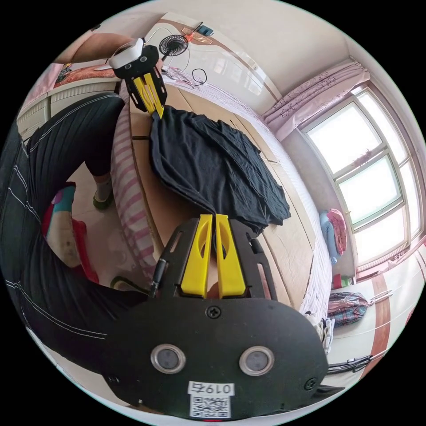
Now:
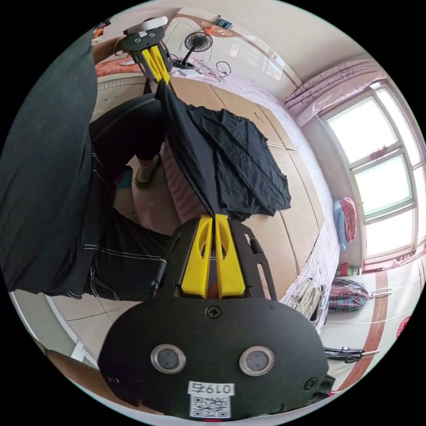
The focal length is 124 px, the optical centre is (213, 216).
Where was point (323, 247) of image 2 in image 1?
[317, 269]
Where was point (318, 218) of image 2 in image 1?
[309, 236]
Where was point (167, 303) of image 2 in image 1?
on the gripper
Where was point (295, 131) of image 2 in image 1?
[276, 145]
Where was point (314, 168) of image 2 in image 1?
[299, 184]
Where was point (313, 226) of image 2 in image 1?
[306, 247]
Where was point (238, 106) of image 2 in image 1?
[213, 113]
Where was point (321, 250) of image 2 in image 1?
[316, 273]
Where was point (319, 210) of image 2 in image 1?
[309, 226]
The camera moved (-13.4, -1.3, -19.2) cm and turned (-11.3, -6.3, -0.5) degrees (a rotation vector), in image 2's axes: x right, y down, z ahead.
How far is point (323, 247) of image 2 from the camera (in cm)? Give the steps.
Same point in image 1: (317, 269)
Lens distortion: too large to triangulate
Depth by eye ≈ 94.4 cm
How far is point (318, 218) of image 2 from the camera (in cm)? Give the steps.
Same point in image 1: (309, 236)
Lens distortion: too large to triangulate
Depth by eye ≈ 98.1 cm
